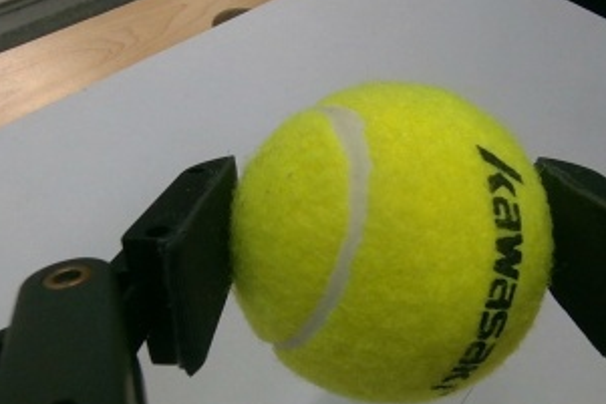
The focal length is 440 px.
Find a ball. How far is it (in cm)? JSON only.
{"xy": [393, 240], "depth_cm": 7.6}
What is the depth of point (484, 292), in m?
0.080
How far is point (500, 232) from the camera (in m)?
0.080
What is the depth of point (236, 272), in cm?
9.7
